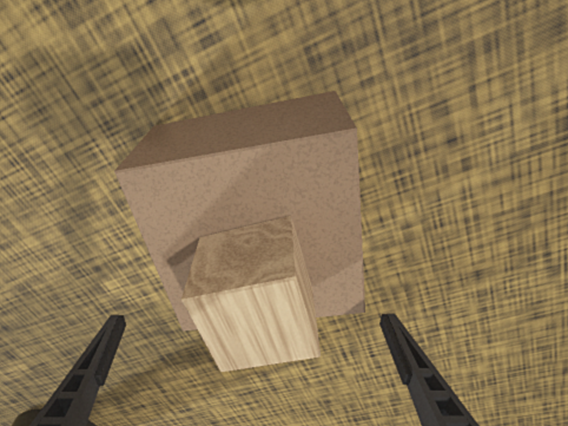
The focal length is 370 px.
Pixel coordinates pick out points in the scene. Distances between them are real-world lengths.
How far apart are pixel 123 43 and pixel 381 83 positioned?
11.7 centimetres

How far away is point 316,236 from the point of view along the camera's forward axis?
151mm

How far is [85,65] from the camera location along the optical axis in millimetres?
169

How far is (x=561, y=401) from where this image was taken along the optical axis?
0.30 metres

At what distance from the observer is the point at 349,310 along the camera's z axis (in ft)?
0.56

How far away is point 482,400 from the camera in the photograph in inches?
11.76

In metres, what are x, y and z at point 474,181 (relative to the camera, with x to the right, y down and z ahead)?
(0.097, -0.016, 0.204)

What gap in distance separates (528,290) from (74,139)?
0.909ft

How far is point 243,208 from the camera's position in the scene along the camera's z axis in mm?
144

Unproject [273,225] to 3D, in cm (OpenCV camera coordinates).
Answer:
(-0.4, 0.5, 14.2)

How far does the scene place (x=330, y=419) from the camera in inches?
12.29

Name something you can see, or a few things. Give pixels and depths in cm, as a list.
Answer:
- box (253,187): 13.9 cm
- cube (252,296): 11.6 cm

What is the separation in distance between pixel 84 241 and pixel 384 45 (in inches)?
7.58

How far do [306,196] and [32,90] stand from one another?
0.470ft

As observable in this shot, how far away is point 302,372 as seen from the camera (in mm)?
280
